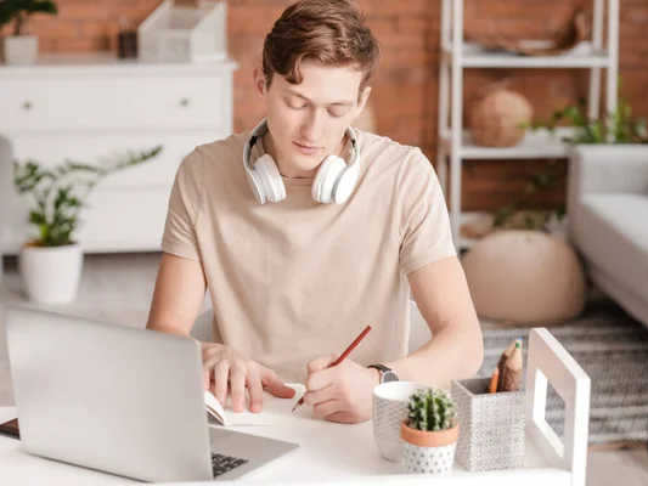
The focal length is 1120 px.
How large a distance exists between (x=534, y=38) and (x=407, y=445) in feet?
13.0

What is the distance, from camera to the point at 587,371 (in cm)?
343

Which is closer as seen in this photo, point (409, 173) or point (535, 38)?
point (409, 173)

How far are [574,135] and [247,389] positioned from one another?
10.6ft

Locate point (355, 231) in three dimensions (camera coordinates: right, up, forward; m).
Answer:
(0.05, 0.02, 1.80)

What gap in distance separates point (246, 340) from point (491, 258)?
7.22 ft

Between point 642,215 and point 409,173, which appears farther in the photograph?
point 642,215

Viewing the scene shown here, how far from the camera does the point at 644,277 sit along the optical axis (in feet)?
11.4

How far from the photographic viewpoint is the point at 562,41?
4.92m

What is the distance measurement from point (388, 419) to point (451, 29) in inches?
150

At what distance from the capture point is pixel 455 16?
4547 mm

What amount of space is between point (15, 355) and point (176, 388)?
226mm

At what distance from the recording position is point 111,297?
4229mm

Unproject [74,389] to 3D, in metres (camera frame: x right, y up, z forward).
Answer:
(-0.28, -0.17, 1.26)

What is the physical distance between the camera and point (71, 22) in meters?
4.73

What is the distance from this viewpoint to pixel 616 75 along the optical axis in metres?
4.70

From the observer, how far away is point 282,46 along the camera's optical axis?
1.66m

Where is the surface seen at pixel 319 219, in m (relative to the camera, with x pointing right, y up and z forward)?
(-0.01, 0.04, 1.80)

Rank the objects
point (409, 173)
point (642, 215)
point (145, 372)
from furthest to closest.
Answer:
point (642, 215) > point (409, 173) > point (145, 372)

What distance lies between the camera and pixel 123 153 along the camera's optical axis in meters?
4.39

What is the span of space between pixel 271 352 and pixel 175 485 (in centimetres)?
64

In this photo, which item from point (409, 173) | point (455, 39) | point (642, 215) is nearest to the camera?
point (409, 173)

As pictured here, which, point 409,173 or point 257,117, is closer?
point 409,173
